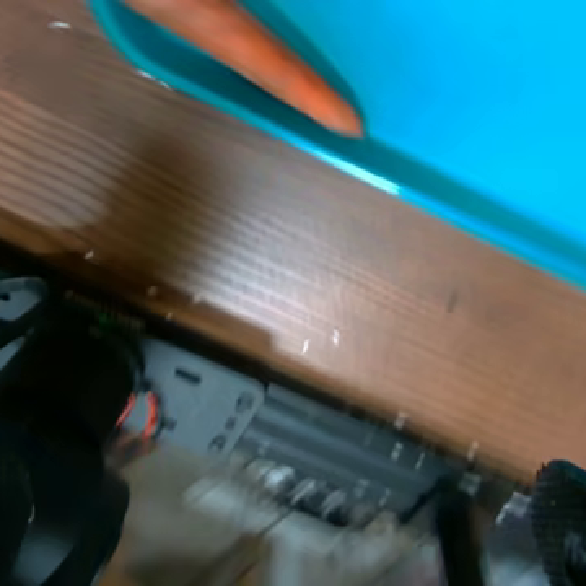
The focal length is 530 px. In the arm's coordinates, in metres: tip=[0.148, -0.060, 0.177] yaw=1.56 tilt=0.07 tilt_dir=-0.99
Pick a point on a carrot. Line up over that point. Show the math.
Carrot: pixel (210, 23)
Spot straight below the gripper: (305, 182)
Gap right in the picture ~ -0.039 m
Gap up in the picture ~ 0.071 m
Picture right, in the arm's axes = (cos(yaw), sin(yaw)) = (cos(1.56), sin(1.56)) = (0.011, 1.000)
Picture up, in the arm's axes = (-sin(yaw), cos(yaw)) = (-1.000, 0.011)
Move = gap right * picture right + gap up * picture up = -0.039 * (0.011, 1.000) + 0.071 * (-1.000, 0.011) = (-0.071, -0.038) m
New position = tip + move = (0.148, -0.060) + (-0.071, -0.038) = (0.077, -0.098) m
Distance to move = sqrt((-0.071)**2 + (-0.038)**2) = 0.081 m
Lined up before the move (within 0.02 m)? 0.081 >= 0.02, so no
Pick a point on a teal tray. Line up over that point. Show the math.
Teal tray: pixel (583, 122)
Spot straight below the gripper: (305, 182)
Gap right in the picture ~ 0.123 m
Gap up in the picture ~ 0.032 m
Picture right, in the arm's axes = (cos(yaw), sin(yaw)) = (cos(1.56), sin(1.56)) = (0.011, 1.000)
Picture up, in the arm's axes = (-sin(yaw), cos(yaw)) = (-1.000, 0.011)
Move = gap right * picture right + gap up * picture up = 0.123 * (0.011, 1.000) + 0.032 * (-1.000, 0.011) = (-0.031, 0.123) m
New position = tip + move = (0.148, -0.060) + (-0.031, 0.123) = (0.117, 0.063) m
Distance to move = sqrt((-0.031)**2 + 0.123**2) = 0.127 m
Lined up before the move (within 0.02 m)? 0.127 >= 0.02, so no
